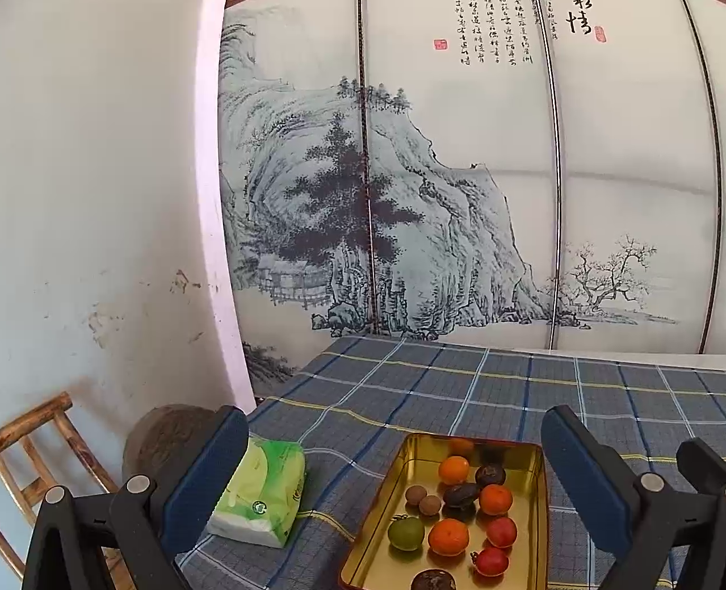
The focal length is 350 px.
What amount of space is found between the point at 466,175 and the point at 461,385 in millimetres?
514

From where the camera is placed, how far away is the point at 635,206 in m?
0.67

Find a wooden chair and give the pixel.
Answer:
(7, 437)

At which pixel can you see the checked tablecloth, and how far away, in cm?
(454, 376), 66.2 cm

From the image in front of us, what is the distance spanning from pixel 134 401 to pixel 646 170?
1535 mm

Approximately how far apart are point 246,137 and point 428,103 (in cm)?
54.6

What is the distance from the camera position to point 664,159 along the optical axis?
1.952 feet

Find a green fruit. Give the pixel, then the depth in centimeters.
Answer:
(406, 533), 28.4 centimeters

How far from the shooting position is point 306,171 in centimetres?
92.9

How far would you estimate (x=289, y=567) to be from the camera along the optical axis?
0.26 m

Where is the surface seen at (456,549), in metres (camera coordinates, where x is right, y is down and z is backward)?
(0.084, 0.245, -0.263)

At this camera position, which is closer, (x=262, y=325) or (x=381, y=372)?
(x=381, y=372)

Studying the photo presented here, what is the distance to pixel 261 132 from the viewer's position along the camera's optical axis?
93.4cm

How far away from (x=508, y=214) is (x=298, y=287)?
626 mm

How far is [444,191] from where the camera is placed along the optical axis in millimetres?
840

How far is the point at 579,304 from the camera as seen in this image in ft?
2.61

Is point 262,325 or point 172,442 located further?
point 262,325

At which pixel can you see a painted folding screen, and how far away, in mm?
(454, 177), 823 mm

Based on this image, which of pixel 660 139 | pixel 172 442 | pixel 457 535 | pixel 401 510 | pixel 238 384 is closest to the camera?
pixel 457 535

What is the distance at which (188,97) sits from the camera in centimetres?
92.8

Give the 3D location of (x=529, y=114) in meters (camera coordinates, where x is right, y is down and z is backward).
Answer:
(0.407, -0.459, -0.722)
